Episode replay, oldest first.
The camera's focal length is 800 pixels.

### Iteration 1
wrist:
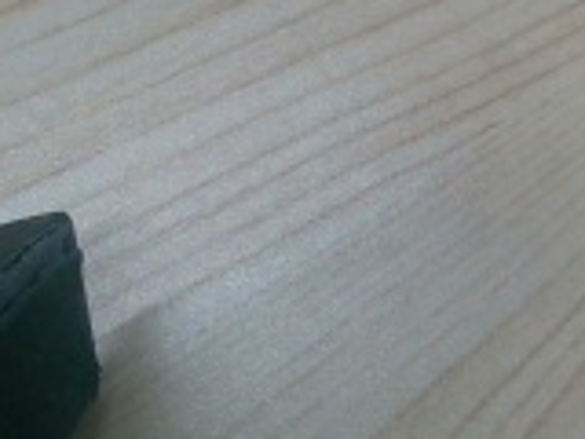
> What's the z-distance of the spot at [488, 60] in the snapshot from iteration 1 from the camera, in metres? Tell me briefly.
Estimated at 0.114 metres.

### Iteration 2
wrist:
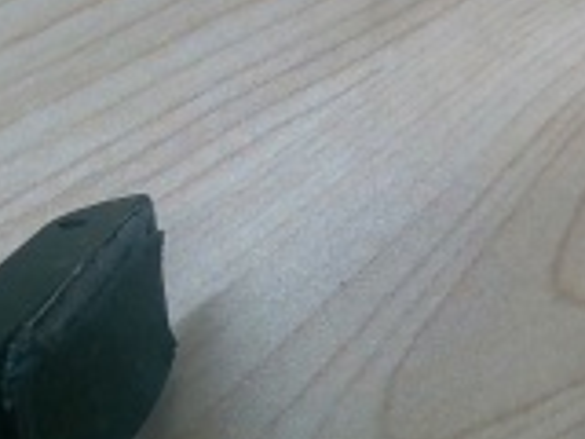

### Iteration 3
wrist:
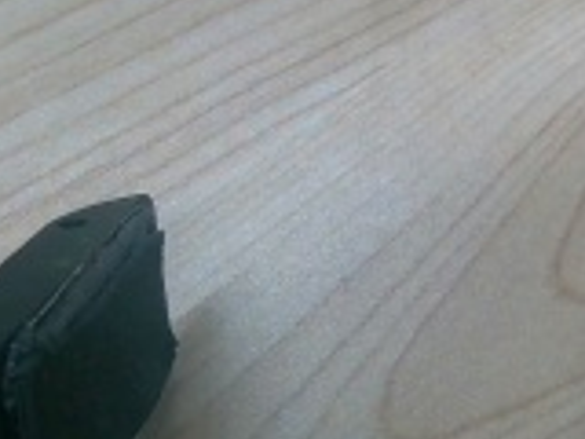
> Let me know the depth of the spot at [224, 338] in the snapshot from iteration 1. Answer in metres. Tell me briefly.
About 0.101 metres from the camera.
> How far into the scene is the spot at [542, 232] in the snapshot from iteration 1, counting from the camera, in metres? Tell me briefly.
0.101 metres or so.
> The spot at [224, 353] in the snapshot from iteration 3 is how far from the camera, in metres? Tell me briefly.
Its depth is about 0.105 metres.
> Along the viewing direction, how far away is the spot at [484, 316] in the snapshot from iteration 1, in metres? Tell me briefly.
0.098 metres or so.
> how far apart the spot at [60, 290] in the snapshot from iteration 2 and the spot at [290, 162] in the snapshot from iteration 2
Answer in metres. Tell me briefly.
Looks like 0.050 metres.
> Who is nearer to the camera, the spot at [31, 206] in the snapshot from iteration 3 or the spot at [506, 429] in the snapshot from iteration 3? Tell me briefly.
The spot at [506, 429] in the snapshot from iteration 3 is closest.
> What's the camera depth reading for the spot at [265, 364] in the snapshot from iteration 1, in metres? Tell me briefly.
Its depth is about 0.099 metres.
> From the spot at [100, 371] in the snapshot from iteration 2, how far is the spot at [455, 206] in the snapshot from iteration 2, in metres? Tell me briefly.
About 0.055 metres, straight-line.
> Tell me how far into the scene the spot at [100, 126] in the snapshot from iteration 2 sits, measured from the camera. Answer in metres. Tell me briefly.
Roughly 0.124 metres from the viewpoint.
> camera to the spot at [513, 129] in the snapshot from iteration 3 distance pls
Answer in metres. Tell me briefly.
It's 0.115 metres away.
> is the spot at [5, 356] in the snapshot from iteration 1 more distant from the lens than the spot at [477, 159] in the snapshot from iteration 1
No.
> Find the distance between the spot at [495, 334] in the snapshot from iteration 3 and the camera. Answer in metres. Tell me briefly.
It's about 0.101 metres away.
